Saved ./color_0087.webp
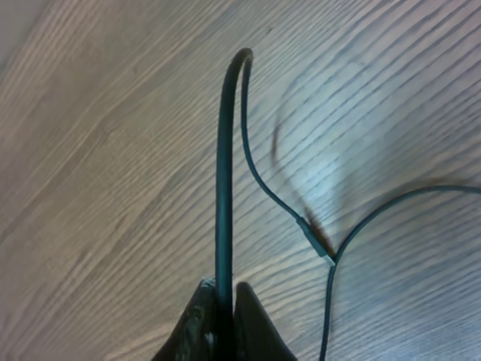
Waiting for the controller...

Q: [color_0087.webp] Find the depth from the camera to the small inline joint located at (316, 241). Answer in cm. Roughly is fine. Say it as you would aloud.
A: twenty-nine centimetres
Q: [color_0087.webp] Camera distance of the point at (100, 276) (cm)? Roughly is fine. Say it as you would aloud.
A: thirty-eight centimetres
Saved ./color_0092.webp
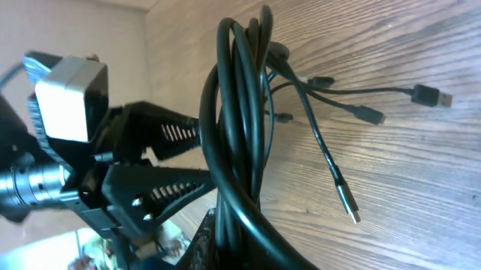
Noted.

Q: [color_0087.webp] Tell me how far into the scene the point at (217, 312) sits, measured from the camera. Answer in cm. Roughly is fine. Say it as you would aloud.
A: eight centimetres
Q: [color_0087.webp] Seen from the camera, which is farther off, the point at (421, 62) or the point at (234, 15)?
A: the point at (234, 15)
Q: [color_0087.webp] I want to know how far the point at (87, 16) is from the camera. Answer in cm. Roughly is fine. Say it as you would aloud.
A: thirty-five centimetres
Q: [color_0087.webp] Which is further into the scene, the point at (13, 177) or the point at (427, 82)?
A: the point at (13, 177)
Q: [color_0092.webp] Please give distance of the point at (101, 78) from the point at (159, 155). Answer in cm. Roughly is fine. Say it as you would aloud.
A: ten centimetres
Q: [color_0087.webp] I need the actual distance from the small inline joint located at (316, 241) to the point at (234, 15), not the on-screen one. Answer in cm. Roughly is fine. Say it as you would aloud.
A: twenty-two centimetres
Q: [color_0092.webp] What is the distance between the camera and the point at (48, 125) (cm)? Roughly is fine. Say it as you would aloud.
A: fifteen centimetres
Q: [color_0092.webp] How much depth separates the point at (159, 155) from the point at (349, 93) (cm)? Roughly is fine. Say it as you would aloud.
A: nine centimetres
